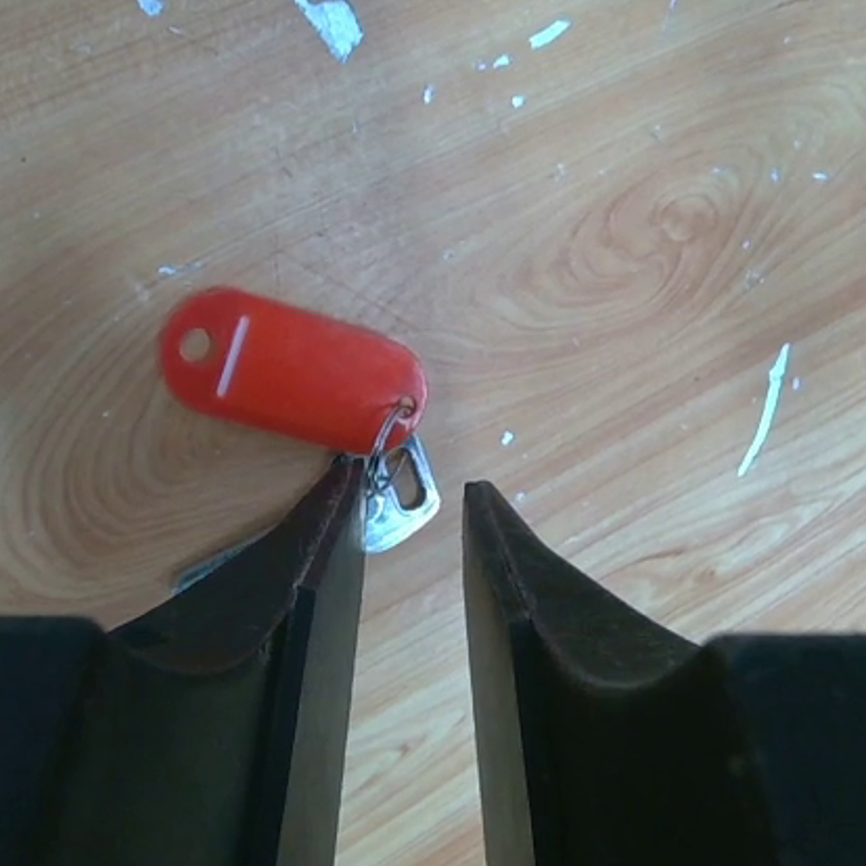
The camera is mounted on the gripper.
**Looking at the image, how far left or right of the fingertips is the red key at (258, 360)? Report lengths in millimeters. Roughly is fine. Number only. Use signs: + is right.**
-26

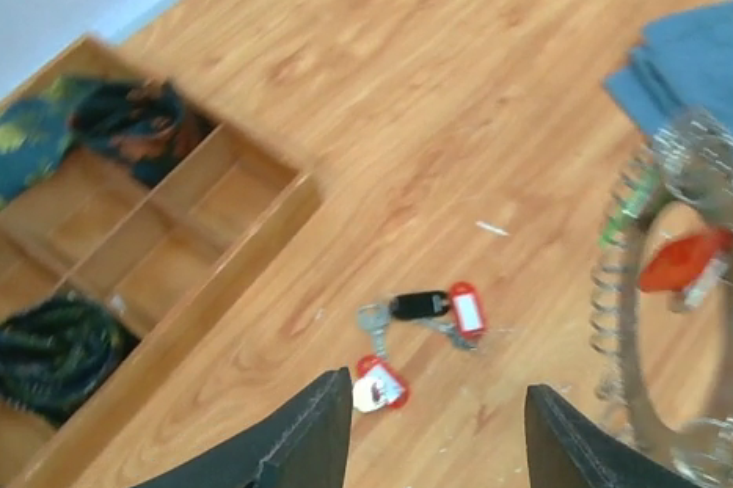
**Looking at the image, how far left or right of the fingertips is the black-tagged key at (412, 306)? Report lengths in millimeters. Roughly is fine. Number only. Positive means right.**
-23

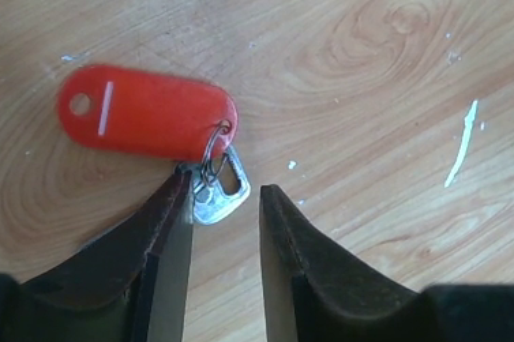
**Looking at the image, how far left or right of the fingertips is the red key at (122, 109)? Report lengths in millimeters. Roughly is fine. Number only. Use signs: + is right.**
-26

